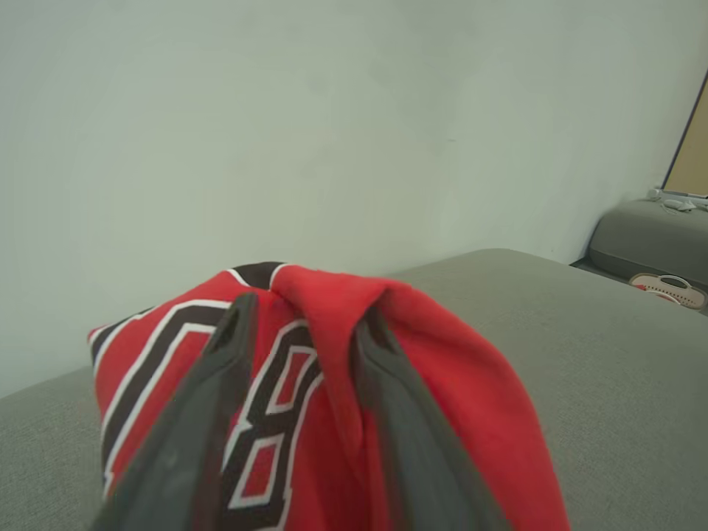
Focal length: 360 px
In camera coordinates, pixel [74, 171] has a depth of 12.3 in.
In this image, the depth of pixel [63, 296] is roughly 13.5 in.
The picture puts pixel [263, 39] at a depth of 14.9 in.
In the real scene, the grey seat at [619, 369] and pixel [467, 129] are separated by 16.9 in, point to point.
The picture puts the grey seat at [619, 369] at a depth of 15.5 in.
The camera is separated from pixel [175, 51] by 13.1 in.
